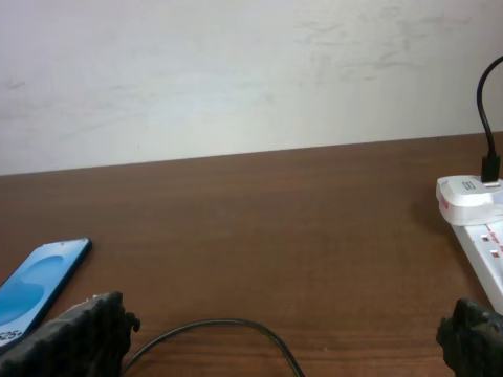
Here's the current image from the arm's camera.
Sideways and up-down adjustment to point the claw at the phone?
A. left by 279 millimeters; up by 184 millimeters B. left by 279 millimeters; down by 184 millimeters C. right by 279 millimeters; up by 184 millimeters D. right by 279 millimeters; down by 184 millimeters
B.

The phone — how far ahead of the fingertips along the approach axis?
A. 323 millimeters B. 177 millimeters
B.

